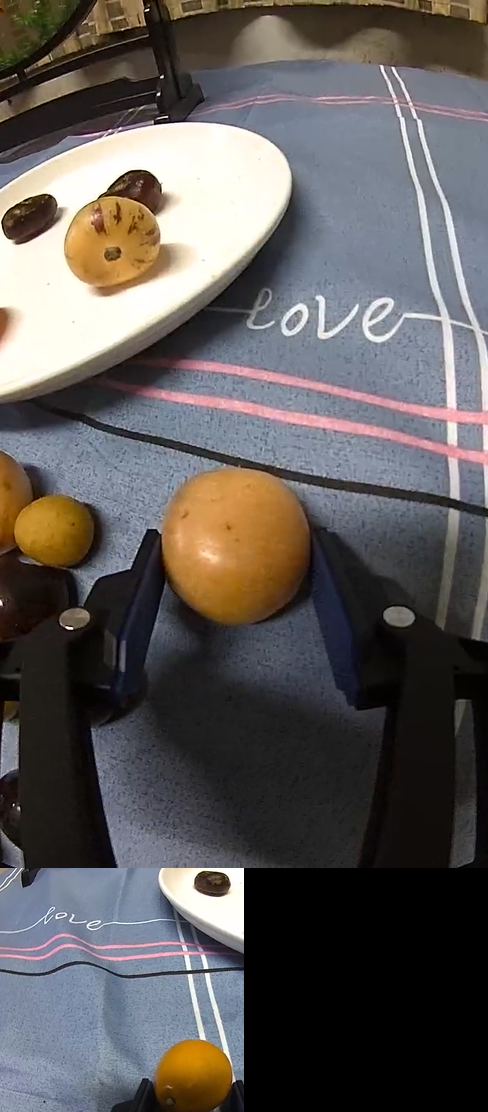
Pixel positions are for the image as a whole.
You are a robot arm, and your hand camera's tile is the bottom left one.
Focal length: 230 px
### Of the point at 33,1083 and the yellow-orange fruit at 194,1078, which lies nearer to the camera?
The yellow-orange fruit at 194,1078

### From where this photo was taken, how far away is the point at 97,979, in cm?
~16.6 cm

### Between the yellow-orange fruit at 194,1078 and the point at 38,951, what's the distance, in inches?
~6.9 in

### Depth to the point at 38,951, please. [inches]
~7.9 in

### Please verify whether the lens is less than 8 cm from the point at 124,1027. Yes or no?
No

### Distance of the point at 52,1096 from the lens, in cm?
~11.9 cm

